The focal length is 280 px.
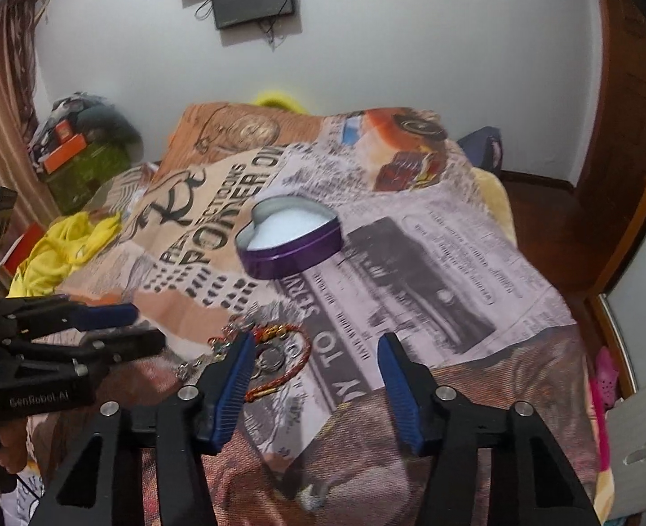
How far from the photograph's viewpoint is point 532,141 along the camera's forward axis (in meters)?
1.253

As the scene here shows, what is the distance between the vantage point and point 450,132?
1.322 metres

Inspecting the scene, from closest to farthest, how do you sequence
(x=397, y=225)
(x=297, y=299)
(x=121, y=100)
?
(x=297, y=299) < (x=397, y=225) < (x=121, y=100)

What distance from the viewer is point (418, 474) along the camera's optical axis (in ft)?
0.359

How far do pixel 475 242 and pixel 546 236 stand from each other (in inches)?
53.23

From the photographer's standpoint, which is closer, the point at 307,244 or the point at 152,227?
the point at 307,244

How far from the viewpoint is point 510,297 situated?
7.97 inches

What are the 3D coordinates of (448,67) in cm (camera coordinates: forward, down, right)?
(105.5, -100.4, 64.9)

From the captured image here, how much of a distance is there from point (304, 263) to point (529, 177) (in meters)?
1.950

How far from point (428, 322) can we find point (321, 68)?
4.551 feet

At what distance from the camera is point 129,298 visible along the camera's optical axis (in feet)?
0.682

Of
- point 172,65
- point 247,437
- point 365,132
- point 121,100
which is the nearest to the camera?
point 247,437

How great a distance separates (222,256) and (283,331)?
126 millimetres

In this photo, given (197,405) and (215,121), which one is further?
(215,121)

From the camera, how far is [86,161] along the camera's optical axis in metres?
1.047

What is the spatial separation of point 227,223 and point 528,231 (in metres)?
1.466

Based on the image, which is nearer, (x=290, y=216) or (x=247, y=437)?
(x=247, y=437)

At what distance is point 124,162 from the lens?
1.380 meters

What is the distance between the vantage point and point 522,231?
1.156 m

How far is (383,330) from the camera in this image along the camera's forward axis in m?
0.187

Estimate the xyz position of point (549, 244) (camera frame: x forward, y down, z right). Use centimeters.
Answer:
(108.0, -10.7, 117.6)

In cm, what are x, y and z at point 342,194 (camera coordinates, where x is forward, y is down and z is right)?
(36.1, -9.1, 2.7)

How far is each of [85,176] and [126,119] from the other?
46.7 centimetres
